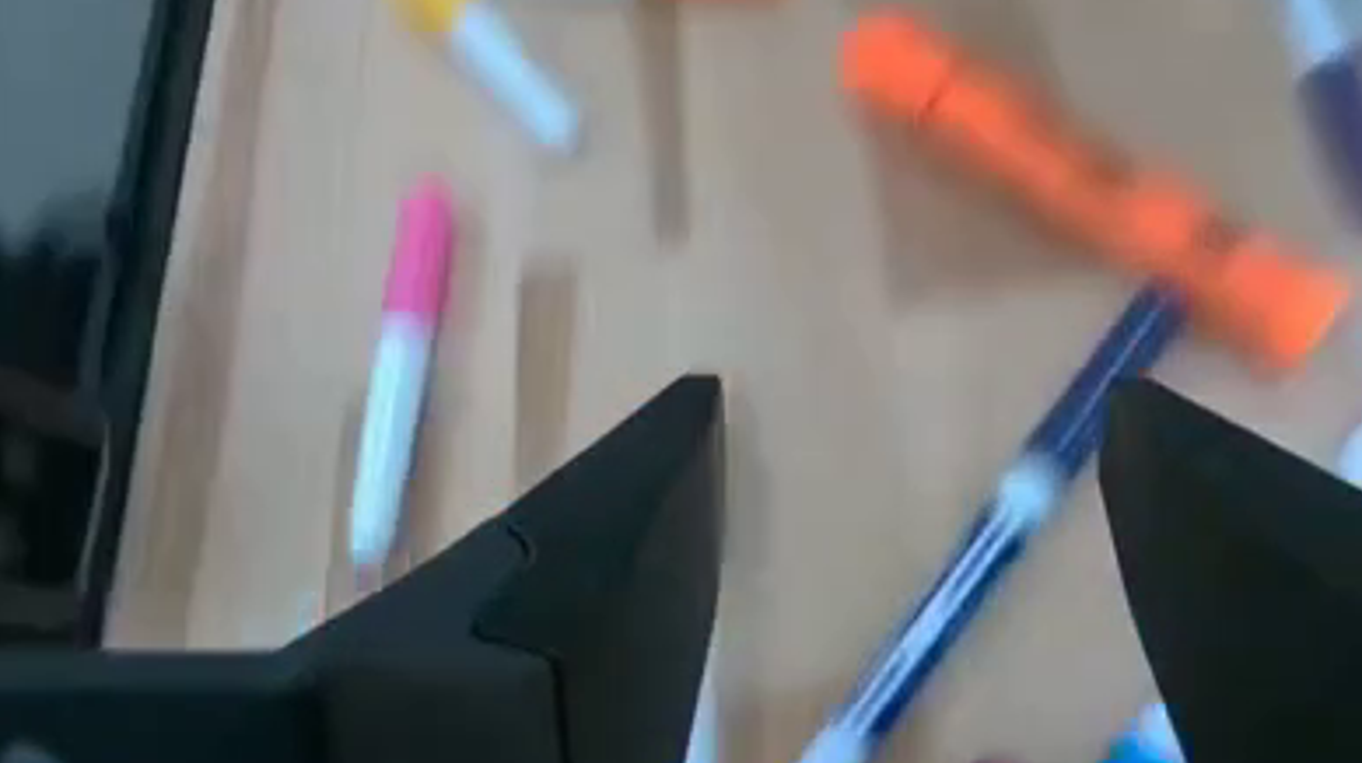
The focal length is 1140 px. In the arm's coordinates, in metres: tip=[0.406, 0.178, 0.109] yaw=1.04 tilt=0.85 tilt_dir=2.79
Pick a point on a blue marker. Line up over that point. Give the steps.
Blue marker: at (996, 547)
Where the gripper would land: (979, 599)
Error right in the picture ~ 0.004 m
Error up in the picture ~ 0.009 m
Picture right, in the arm's axes = (cos(yaw), sin(yaw)) = (cos(1.04), sin(1.04)) = (0.506, 0.862)
Picture up, in the arm's axes = (-sin(yaw), cos(yaw)) = (-0.862, 0.506)
Move = error right * picture right + error up * picture up = 0.004 * (0.506, 0.862) + 0.009 * (-0.862, 0.506) = (-0.006, 0.008) m
Target = tip + move = (0.406, 0.178) + (-0.006, 0.008) = (0.400, 0.186) m
Distance to move = sqrt((-0.006)**2 + 0.008**2) = 0.010 m
Lined up to begin with (within 0.02 m)? 0.010 < 0.02, so yes
